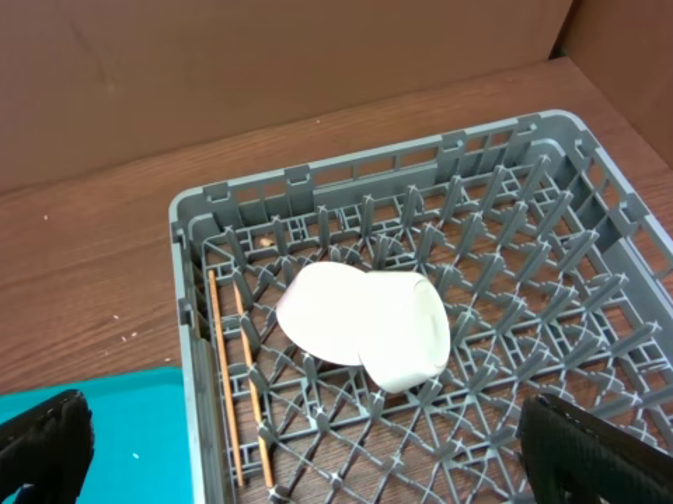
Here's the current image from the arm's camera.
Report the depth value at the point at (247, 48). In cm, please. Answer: 57.2 cm
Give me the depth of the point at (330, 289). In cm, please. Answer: 43.3 cm
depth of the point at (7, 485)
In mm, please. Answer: 65 mm
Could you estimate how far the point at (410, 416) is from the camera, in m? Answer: 0.470 m
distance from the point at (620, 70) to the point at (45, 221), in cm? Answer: 84.0 cm
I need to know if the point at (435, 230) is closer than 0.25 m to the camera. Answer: nope
